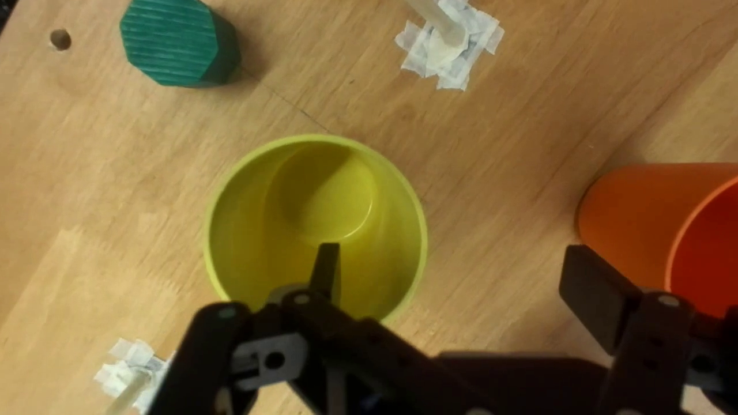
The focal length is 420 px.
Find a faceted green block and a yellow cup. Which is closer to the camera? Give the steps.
Faceted green block: pixel (180, 41), depth ≈ 17.0 cm
Yellow cup: pixel (313, 191), depth ≈ 22.2 cm
Compare the depths: 17.0 < 22.2
Answer: faceted green block
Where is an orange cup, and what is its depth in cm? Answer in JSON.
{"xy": [657, 218], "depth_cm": 16.7}
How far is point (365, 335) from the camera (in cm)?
9.3
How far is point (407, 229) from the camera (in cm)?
16.8
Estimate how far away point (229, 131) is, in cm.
21.7
